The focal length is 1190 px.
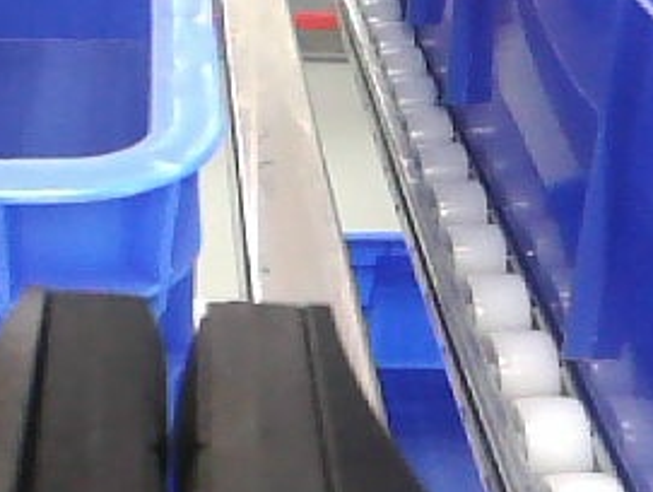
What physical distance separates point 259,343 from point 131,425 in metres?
0.016

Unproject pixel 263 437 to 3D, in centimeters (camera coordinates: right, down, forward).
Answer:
(-0.5, 1.5, 9.7)

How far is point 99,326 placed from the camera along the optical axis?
11.0 centimetres

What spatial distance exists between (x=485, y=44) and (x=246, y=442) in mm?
493

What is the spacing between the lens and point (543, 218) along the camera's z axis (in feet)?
1.687

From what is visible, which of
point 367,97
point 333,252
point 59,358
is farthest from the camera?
point 367,97

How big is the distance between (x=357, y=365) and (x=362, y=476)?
33.7 centimetres

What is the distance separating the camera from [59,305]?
114mm

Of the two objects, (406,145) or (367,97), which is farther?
(367,97)

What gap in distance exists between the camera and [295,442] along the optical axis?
0.318 ft

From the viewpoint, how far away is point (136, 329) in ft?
0.365

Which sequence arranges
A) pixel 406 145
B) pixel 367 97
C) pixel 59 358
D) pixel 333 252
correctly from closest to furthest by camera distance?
pixel 59 358 → pixel 333 252 → pixel 406 145 → pixel 367 97

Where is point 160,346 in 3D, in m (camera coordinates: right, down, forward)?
(-0.015, 0.009, 0.110)

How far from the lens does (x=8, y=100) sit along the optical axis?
56.7cm

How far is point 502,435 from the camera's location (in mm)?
450

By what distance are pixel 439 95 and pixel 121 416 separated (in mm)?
559

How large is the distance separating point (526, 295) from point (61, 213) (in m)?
0.314

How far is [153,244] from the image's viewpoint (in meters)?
0.238

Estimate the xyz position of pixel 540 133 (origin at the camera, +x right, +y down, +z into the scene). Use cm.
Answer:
(8.6, -4.6, 50.0)

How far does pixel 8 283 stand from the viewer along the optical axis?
23.3cm

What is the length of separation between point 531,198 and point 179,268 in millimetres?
295

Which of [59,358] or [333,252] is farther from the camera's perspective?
[333,252]
